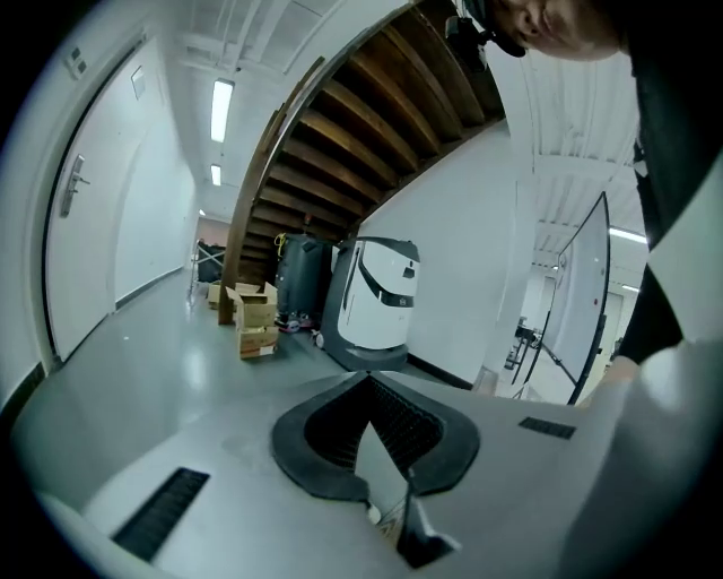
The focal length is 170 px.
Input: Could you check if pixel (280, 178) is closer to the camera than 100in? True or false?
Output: True
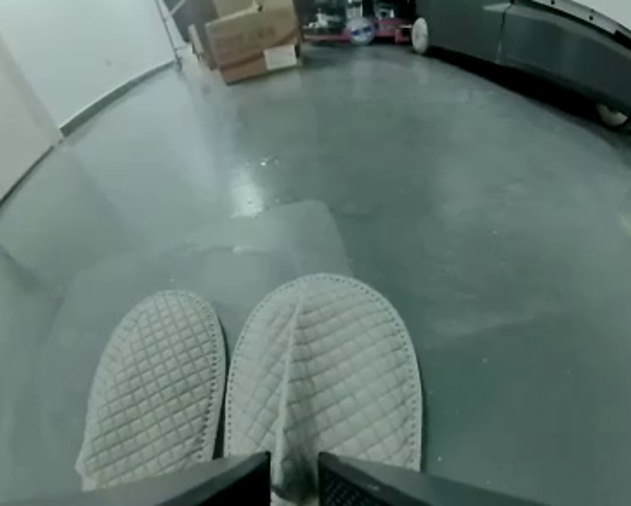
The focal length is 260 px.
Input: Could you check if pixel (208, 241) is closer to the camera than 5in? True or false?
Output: False
